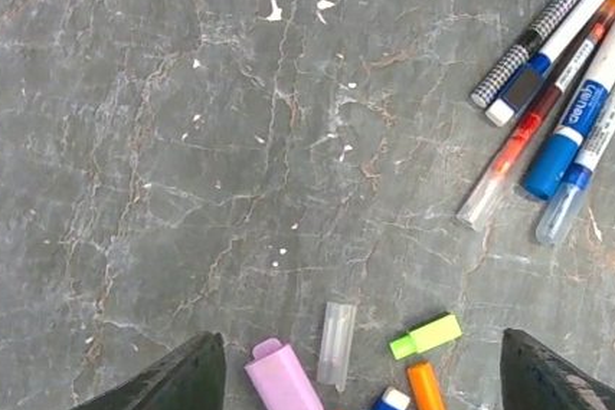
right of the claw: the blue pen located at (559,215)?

yes

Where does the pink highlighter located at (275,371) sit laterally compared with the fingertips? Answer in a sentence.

My estimate is 4.1 cm to the left.

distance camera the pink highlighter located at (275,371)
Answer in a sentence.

The depth is 29.1 cm.

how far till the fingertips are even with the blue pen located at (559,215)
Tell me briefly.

About 14.0 cm.

